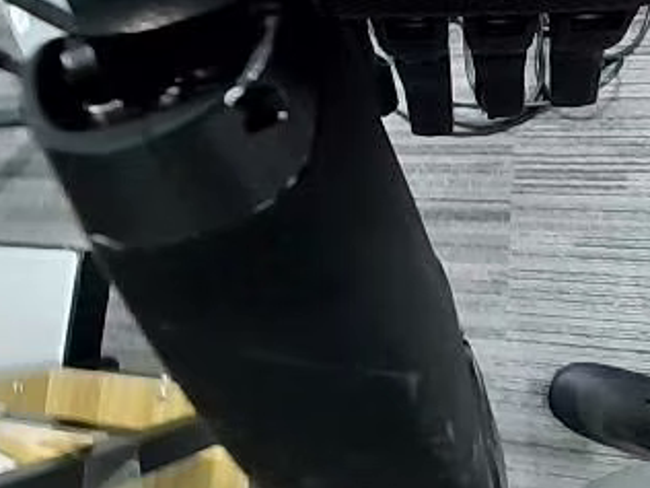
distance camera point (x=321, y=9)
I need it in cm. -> Its depth is about 6.9 cm.
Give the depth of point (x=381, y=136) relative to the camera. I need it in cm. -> It's 8.3 cm away.
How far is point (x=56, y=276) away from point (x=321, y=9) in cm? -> I'd say 75.1 cm.
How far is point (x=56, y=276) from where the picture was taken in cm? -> About 76.0 cm.
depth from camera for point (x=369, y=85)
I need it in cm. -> 8.0 cm.
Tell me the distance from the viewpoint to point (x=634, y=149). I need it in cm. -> I'd estimate 58.2 cm.
